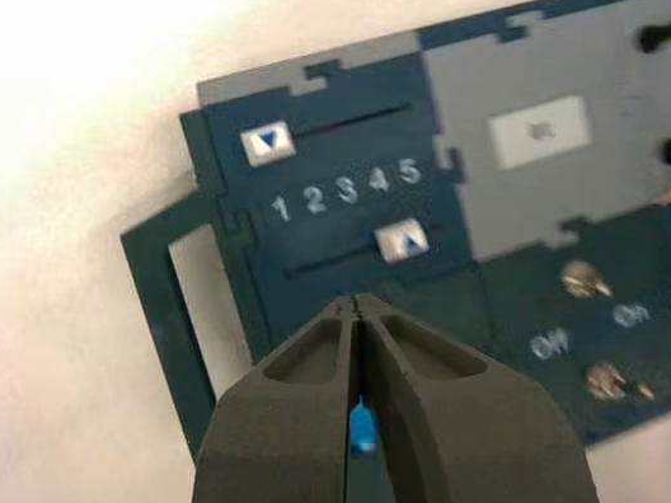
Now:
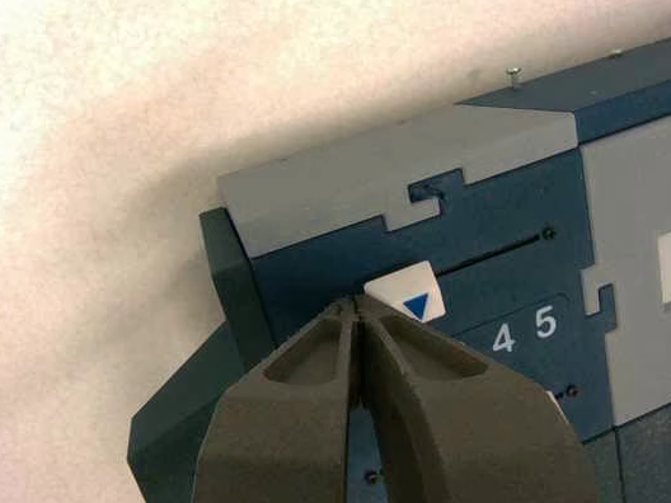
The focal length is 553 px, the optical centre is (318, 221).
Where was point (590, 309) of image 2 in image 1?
[441, 164]
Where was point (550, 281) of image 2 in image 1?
[409, 140]
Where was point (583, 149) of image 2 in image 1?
[426, 52]
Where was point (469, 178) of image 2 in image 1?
[345, 65]
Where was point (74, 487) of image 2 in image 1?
[83, 354]
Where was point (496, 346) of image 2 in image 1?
[371, 183]
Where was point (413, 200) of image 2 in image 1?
[308, 77]
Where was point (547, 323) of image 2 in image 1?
[409, 171]
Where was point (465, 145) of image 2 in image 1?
[341, 49]
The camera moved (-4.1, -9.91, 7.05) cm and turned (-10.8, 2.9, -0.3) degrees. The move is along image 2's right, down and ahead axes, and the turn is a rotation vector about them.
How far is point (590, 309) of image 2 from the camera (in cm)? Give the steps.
Match in image 1: (441, 164)
Lens distortion: small
With the camera's turn undone = (441, 164) rotated by (10.8, -2.9, 0.3) degrees = (417, 57)
Shift in y = 57 - 309 = -252 px
Pixels from centre = 57 - 221 = -164 px
Depth = (focal length * move down - pixels from centre * move ahead) / shift = (553 * (-9.91) - (-164) * 7.05) / (-252) = (-5480.23 - (-1156.2)) / (-252) = -4324.03 / (-252) = 17.2 cm
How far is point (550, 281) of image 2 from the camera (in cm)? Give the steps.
Match in image 1: (409, 140)
Lens distortion: small
With the camera's turn undone = (409, 140) rotated by (10.8, -2.9, 0.3) degrees = (385, 31)
Shift in y = 31 - 281 = -250 px
Pixels from centre = 31 - 221 = -190 px
Depth = (focal length * move down - pixels from centre * move ahead) / shift = (553 * (-9.91) - (-190) * 7.05) / (-250) = (-5480.23 - (-1339.5)) / (-250) = -4140.73 / (-250) = 16.6 cm
